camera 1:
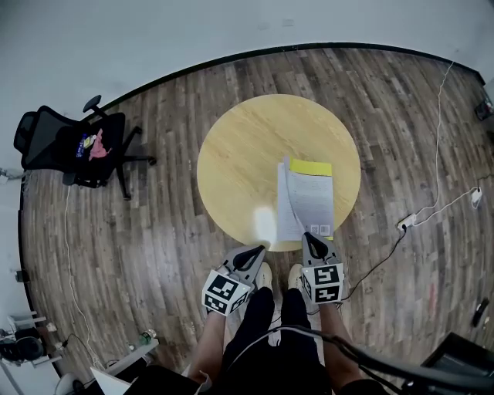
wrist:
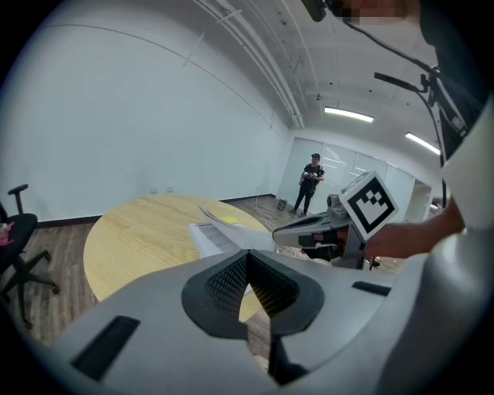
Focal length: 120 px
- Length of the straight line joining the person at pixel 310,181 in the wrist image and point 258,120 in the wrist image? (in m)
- ~1.9 meters.
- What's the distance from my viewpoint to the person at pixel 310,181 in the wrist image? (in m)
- ~2.7 meters.
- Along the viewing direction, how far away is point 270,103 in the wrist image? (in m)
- ~2.4 meters.
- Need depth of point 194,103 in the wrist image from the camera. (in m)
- ~1.2 meters.
